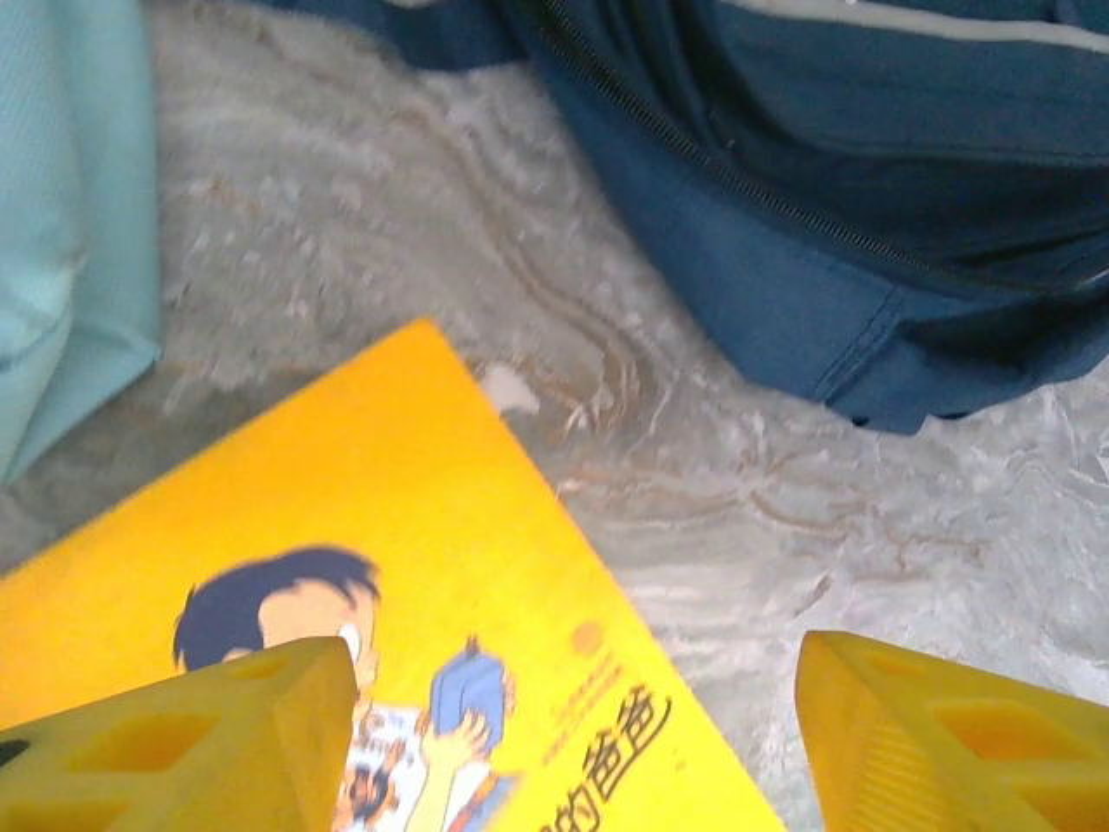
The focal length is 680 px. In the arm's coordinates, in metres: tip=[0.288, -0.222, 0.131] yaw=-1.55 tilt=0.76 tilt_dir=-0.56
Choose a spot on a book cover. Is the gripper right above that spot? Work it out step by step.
Book cover: pixel (382, 572)
Going straight down, the gripper lands at: (401, 604)
Offset right in the picture: about -0.005 m
Offset up in the picture: about 0.009 m
Picture right, in the arm's axes = (cos(yaw), sin(yaw)) = (cos(-1.55), sin(-1.55)) = (0.021, -1.000)
Picture up, in the arm's axes = (-sin(yaw), cos(yaw)) = (1.000, 0.021)
Move = offset right * picture right + offset up * picture up = -0.005 * (0.021, -1.000) + 0.009 * (1.000, 0.021) = (0.009, 0.005) m
Goal = tip + move = (0.288, -0.222) + (0.009, 0.005) = (0.297, -0.217) m
Distance to move = sqrt(0.009^2 + 0.005^2) = 0.010 m
Lined up (within 0.02 m)? 0.010 < 0.02, so yes
